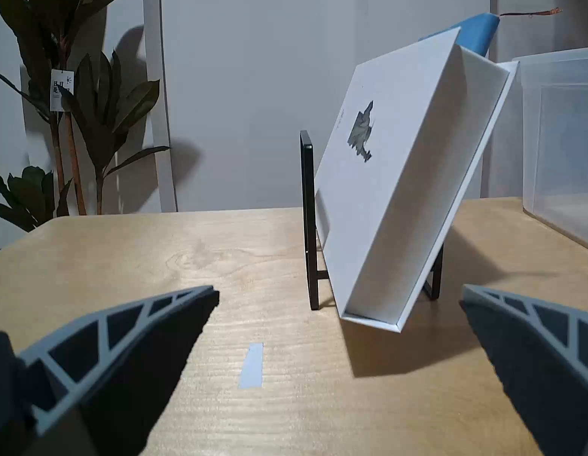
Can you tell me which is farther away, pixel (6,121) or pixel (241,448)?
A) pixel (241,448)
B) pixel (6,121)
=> B) pixel (6,121)
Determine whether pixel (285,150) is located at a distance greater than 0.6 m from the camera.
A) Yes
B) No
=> A) Yes
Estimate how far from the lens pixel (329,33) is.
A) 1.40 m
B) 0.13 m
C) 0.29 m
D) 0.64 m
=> A) 1.40 m
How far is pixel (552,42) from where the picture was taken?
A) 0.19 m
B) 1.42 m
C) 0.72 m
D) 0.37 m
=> B) 1.42 m
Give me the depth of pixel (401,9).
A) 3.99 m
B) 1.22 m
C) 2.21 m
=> B) 1.22 m
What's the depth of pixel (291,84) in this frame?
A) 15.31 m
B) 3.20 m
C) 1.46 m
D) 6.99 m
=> C) 1.46 m
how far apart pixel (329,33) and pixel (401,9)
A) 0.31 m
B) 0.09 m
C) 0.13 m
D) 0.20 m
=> A) 0.31 m
